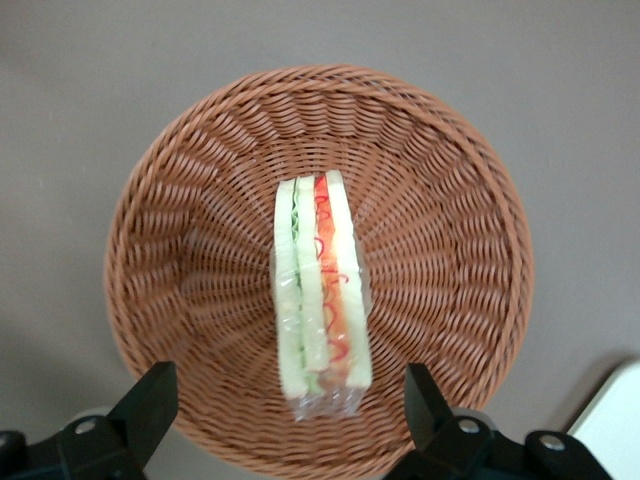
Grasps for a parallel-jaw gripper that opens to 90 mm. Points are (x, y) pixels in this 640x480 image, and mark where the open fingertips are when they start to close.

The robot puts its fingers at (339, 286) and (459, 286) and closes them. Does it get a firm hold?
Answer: No

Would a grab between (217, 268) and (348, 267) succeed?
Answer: No

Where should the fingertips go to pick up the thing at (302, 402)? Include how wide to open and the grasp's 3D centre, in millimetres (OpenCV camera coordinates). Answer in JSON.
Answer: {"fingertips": [[260, 340], [384, 341]], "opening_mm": 70, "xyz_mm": [0, 55, 221]}

